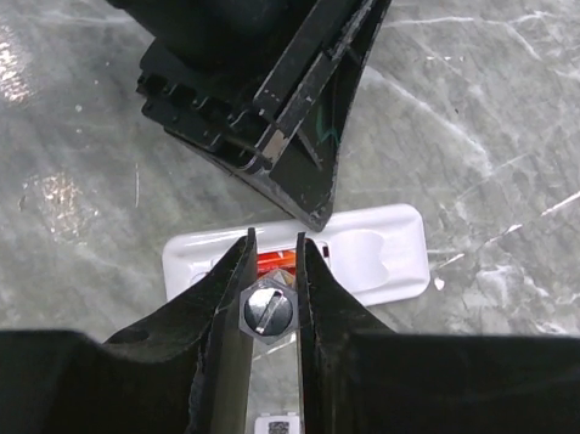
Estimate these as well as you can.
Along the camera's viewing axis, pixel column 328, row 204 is 22 centimetres out.
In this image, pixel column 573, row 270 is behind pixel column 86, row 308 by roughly 5 centimetres.
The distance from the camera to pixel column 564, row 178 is 28 centimetres.
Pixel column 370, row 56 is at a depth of 26 centimetres.
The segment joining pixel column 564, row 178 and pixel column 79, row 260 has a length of 27 centimetres.
